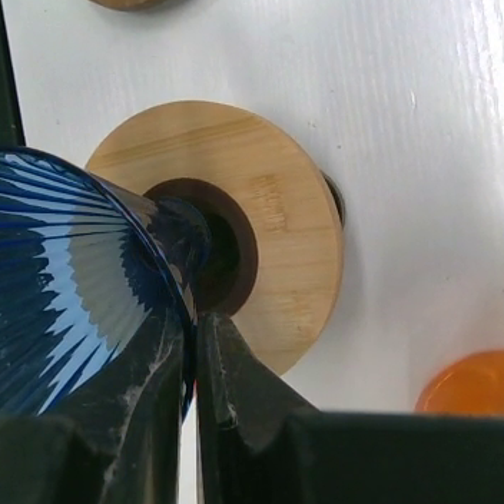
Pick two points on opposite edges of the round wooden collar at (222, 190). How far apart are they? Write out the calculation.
Real size ~ 10.5 cm
Opposite edges: (149, 109), (331, 310)
Size in the image = sqrt((331 - 149)**2 + (310 - 109)**2) = 271 px
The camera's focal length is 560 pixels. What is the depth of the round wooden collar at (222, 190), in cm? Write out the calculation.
Distance from the camera = focal length * real size / size in the image = 560 * 10.5 / 271 = 21.7 cm
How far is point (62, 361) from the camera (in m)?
0.192
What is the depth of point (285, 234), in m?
0.208
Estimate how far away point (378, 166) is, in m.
0.279
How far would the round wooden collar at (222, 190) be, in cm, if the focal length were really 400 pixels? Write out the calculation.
Distance from the camera = focal length * real size / size in the image = 400 * 10.5 / 271 = 15.5 cm
